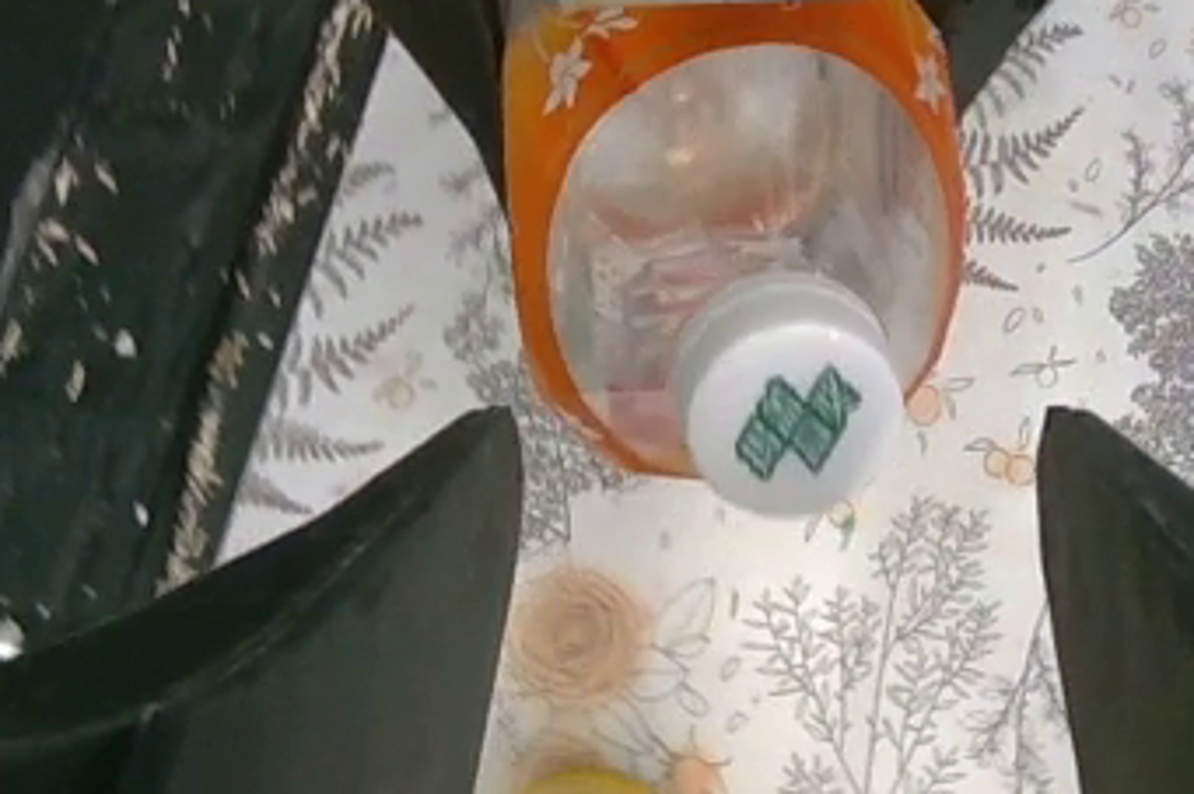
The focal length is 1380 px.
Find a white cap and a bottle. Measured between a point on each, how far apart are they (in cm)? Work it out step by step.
White cap: at (786, 386), depth ≈ 17.6 cm
Bottle: at (733, 176), depth ≈ 21.4 cm
Difference in the image plane ≈ 3.0 cm
Depth difference = 21.4 − 17.6 = 3.8 cm
Distance = √(difference in the image plane² + depth difference²) = √(3.0² + 3.8²) = 4.8 cm
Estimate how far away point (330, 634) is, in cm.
9.0
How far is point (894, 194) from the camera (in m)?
0.225
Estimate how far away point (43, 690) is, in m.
0.075
